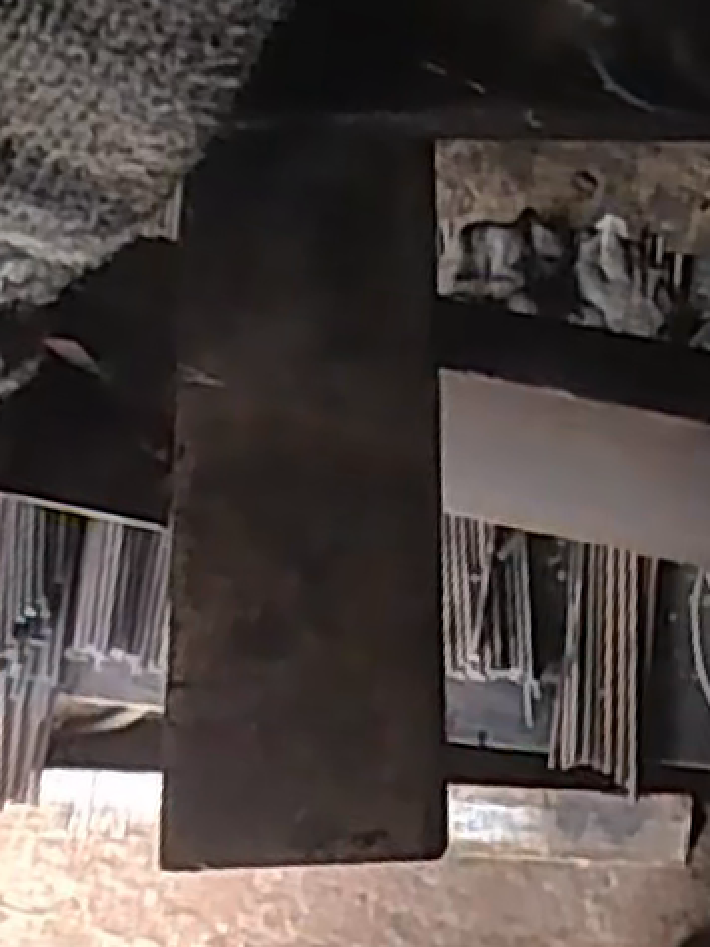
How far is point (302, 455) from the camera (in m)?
0.26
